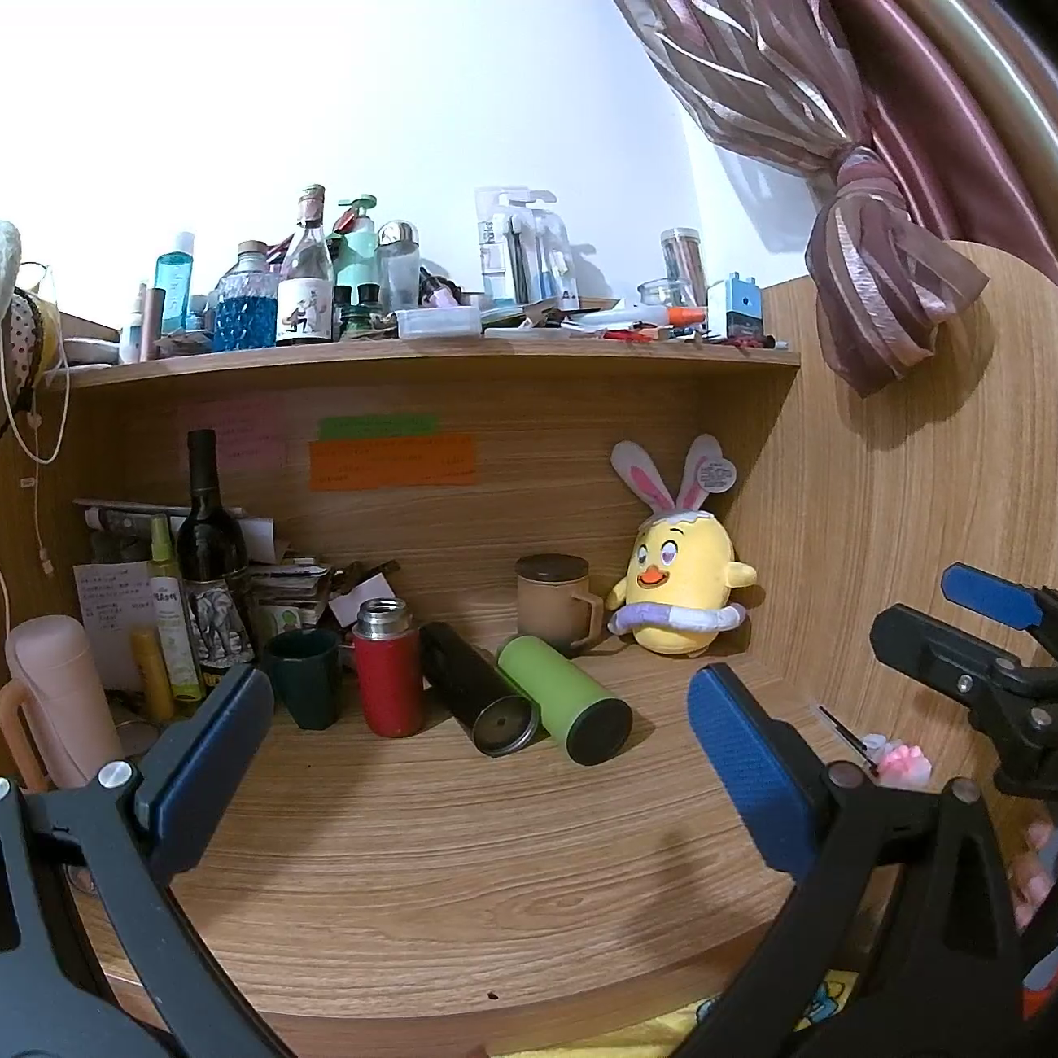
Query: Say the depth of the cluttered shelf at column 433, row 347. Report lengths in cm.
Result: 38.2 cm
Query: The black flask at column 478, row 698 or the wooden desk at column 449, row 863: which one is farther away from the camera?
Result: The black flask
Query: From this vantage point, how far off is the lime-green flask at column 563, row 698 in cm?
Result: 41.3 cm
Query: How wide is the red flask at column 386, row 666 where the fingers would close on it in cm?
Result: 5.9 cm
Query: Give the 3D distance separating the cluttered shelf and the brown lidded mug at column 553, row 603. Report lengths in cm.
Result: 33.1 cm
Query: Which is the far one, the yellow plush chick or the wine bottle?
Result: The yellow plush chick
